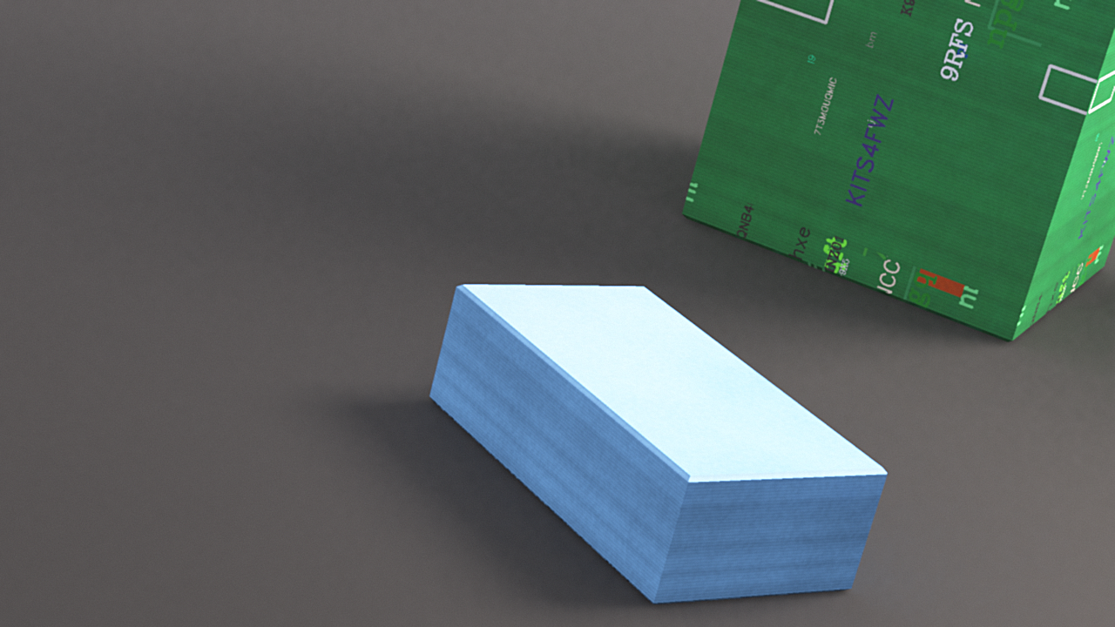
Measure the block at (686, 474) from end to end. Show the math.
Physical size ≈ 7.0 cm
Edge pixels: (453, 298), (840, 590)
Size in pixels = √((840 - 453)² + (590 - 298)²) = 485 px
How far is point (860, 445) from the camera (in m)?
0.406
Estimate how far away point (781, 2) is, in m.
0.475
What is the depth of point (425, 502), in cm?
34.7
